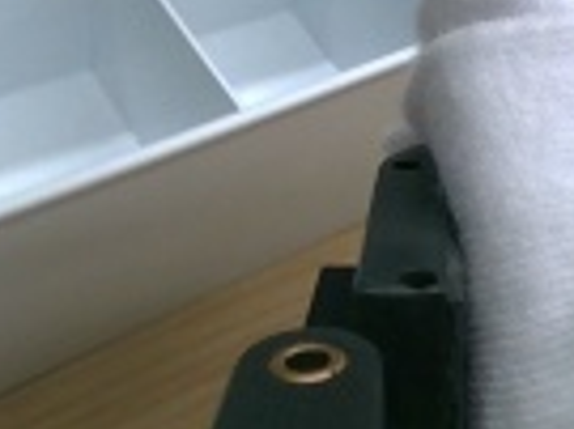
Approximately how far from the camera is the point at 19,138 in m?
0.29

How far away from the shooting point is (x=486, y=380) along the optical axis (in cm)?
8.7

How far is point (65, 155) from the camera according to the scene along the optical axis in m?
0.29

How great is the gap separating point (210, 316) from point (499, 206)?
19.6 centimetres

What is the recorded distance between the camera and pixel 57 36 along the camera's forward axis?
0.28 metres

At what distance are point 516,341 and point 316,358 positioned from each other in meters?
0.02

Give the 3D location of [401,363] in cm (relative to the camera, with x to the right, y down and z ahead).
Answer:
(1.0, 1.3, 7.9)

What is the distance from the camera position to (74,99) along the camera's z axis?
0.30 metres

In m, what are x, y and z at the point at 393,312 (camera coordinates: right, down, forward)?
(0.009, 0.008, 0.079)

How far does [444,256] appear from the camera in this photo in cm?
8.4

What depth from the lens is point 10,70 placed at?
28.9 centimetres

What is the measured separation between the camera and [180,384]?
267 millimetres

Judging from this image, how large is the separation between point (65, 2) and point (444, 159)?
0.20m

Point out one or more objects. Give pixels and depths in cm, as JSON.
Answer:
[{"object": "white cloth", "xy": [571, 146], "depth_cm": 8.7}]
